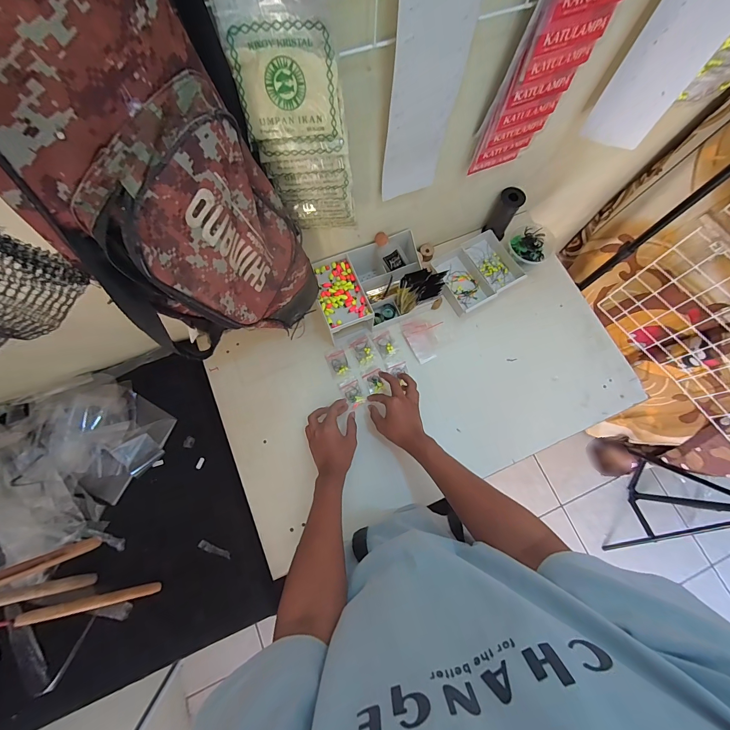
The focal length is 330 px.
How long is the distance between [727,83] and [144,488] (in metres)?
1.25

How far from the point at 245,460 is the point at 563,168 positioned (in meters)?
0.90

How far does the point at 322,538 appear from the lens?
1.449ft

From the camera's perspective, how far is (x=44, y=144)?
0.652 ft

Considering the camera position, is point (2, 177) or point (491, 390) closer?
point (2, 177)

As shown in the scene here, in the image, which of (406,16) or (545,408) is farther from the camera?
(545,408)

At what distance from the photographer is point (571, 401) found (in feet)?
2.25

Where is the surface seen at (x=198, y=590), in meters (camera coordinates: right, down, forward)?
(-0.282, 0.382, 0.563)

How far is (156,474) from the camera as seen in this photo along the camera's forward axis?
61.4 cm

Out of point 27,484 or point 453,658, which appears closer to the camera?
point 453,658

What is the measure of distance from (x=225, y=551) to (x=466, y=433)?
495 mm

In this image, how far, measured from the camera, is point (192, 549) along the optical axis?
58.3 cm

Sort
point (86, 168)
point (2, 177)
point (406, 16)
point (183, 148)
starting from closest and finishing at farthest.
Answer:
point (2, 177), point (86, 168), point (183, 148), point (406, 16)

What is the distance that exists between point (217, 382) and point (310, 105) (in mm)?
523

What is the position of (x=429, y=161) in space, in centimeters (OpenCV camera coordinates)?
(9.9, -31.3, 51.3)

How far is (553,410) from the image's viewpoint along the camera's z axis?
2.213 ft

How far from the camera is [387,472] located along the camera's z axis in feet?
2.10

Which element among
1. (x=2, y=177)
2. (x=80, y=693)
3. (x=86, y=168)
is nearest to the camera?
(x=2, y=177)

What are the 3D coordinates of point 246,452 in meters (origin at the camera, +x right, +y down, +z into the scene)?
(-0.229, 0.169, 0.644)

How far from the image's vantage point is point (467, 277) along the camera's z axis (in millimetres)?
749

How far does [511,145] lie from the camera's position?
0.54m

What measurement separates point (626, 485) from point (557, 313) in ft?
3.19

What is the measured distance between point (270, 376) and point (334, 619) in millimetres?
453
